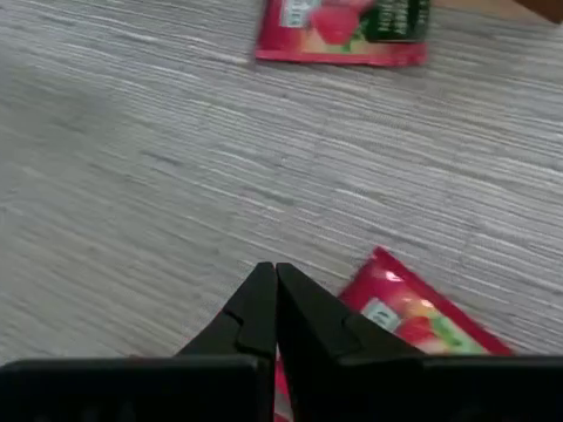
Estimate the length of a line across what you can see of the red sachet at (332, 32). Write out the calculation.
Actual size ≈ 7.7 cm
Opposite edges: (260, 32), (425, 32)
Size in pixels = 425 − 260 = 165 px
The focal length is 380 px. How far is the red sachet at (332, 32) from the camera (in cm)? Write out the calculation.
Depth = focal length × actual size ÷ size in pixels = 380 × 7.7 ÷ 165 = 17.7 cm
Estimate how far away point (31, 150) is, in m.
0.20
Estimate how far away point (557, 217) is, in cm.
14.1
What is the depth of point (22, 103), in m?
0.21
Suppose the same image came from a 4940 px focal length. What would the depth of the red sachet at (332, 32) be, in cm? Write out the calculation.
Depth = focal length × actual size ÷ size in pixels = 4940 × 7.7 ÷ 165 = 230.5 cm
